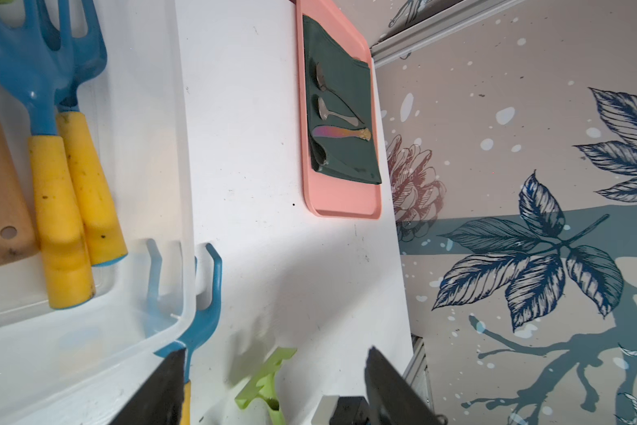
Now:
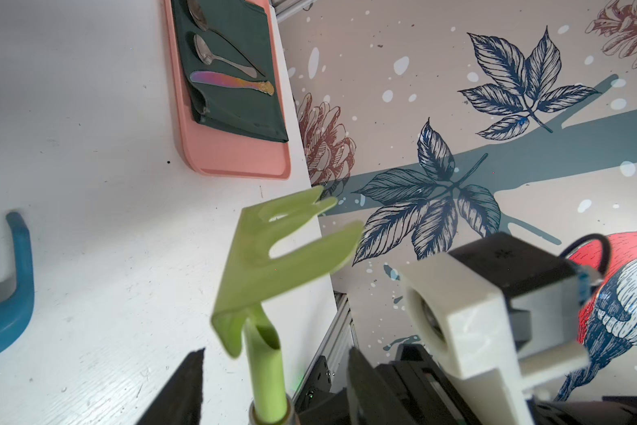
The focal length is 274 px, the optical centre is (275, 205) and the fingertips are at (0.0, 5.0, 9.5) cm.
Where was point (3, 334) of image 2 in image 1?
[206, 331]
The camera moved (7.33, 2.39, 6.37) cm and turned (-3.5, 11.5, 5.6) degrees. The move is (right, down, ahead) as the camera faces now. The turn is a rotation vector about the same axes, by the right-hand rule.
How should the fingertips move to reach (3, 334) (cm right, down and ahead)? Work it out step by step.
Match in image 1: (206, 331)
Lens distortion: small
Without the rotation = (206, 331) rotated by (3.5, -11.5, -5.6) degrees = (159, 328)
Disparity in x = 159 − 3 = 156 px
Pixels from centre = 159 − 275 = -116 px
Depth = (focal length × move right − pixels from centre × move ahead) / disparity = (274 × 7.33 − (-116) × 6.37) / 156 = (2008.42 − (-738.92)) / 156 = 2747.34 / 156 = 17.6 cm
Right of the camera ≈ -17.6 cm
Down from the camera ≈ 7.8 cm
Offset = (right, down, depth) − fingertips = (-17.6, 7.8, 17.6) − (0.0, 5.0, 9.5) = (-17.6, 2.8, 8.1) cm
Between the fingers? no
